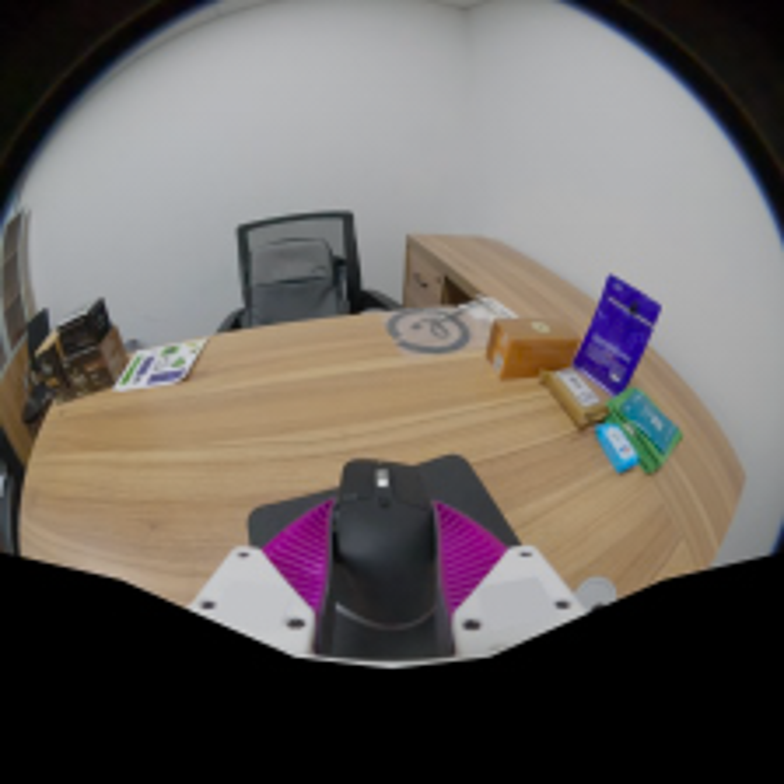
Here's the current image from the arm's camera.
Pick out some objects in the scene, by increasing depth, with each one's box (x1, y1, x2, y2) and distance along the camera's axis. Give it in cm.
- black mouse pad: [248, 455, 518, 546]; 32.7 cm
- blue small packet: [595, 424, 640, 472]; 35.0 cm
- brown package: [539, 368, 609, 427]; 40.0 cm
- purple pouch: [574, 276, 662, 396]; 41.3 cm
- brown package: [486, 318, 581, 378]; 44.2 cm
- colorful printed paper: [116, 340, 206, 392]; 46.3 cm
- black office chair: [217, 210, 399, 332]; 86.7 cm
- wooden cabinet: [402, 242, 476, 308]; 114.3 cm

